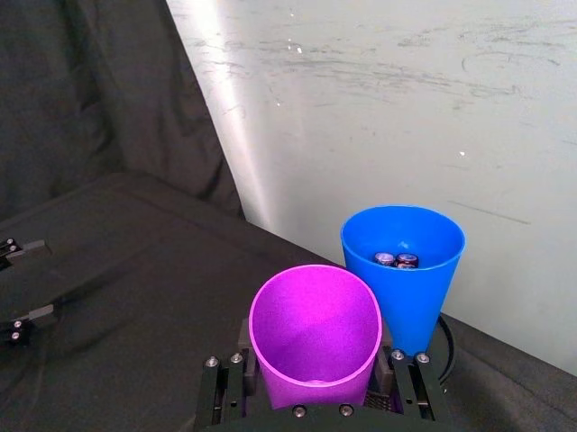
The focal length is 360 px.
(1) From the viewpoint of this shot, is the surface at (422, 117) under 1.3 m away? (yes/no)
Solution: yes
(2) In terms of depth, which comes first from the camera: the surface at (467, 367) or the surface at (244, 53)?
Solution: Looks like the surface at (467, 367).
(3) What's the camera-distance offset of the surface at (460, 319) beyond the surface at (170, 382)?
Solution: The gap is 0.376 m.
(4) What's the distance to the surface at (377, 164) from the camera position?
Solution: That's 0.665 m.
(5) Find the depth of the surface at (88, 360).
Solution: About 0.370 m from the camera.
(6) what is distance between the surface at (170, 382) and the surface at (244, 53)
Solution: Best guess: 0.682 m.
